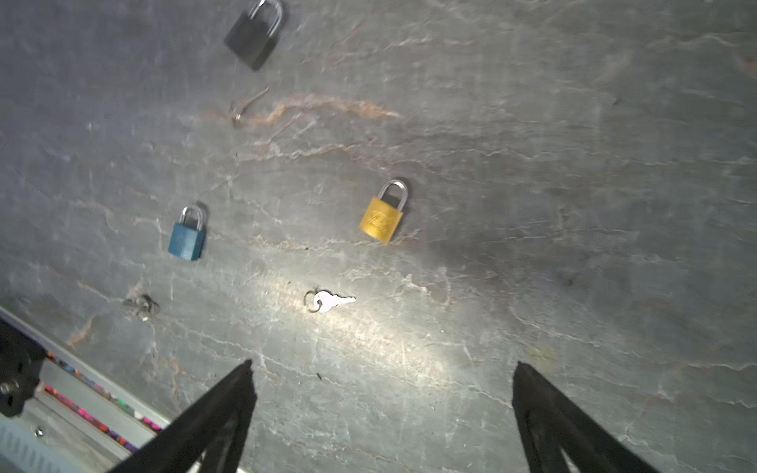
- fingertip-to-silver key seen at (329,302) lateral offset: Left 40mm.
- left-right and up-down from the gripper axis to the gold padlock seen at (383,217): Right 2mm and up 8mm.
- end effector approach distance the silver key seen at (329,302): 101mm.
